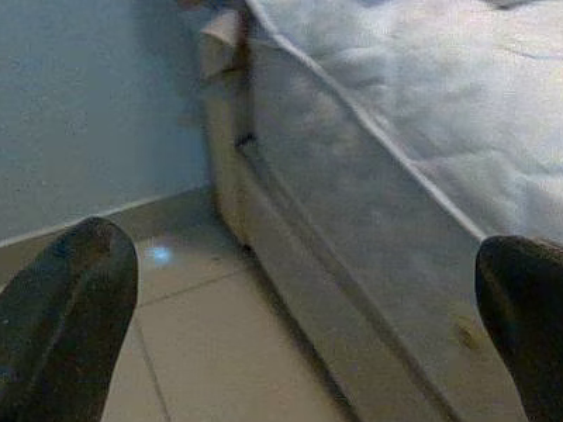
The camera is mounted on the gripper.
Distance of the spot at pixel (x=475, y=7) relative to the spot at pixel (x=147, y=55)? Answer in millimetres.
604 millimetres

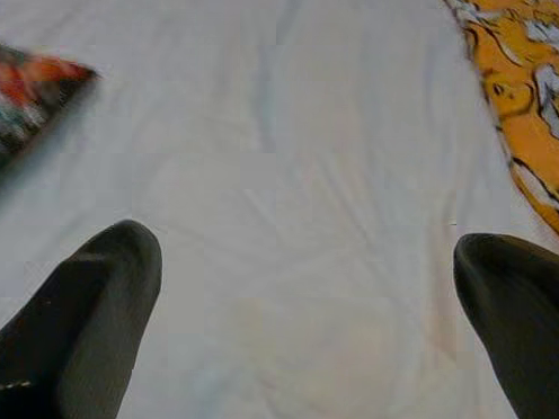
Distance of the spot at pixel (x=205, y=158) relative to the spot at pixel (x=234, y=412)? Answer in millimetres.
181 millimetres

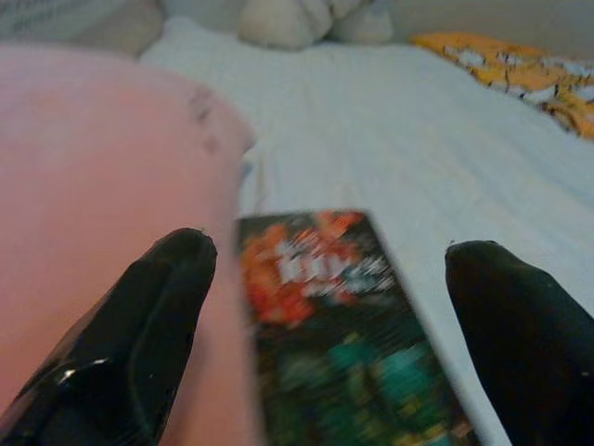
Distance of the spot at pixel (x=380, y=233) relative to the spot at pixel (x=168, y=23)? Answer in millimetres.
868 millimetres

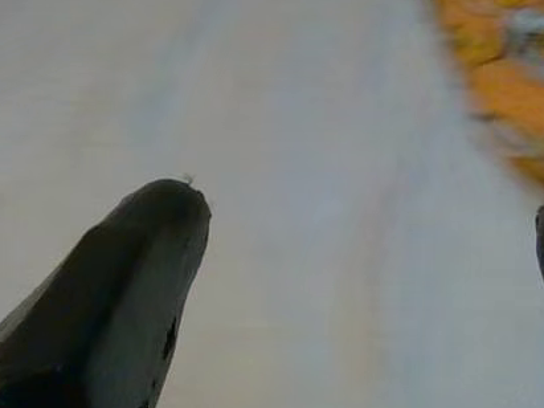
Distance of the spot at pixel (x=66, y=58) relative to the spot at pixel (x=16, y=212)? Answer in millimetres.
189 millimetres

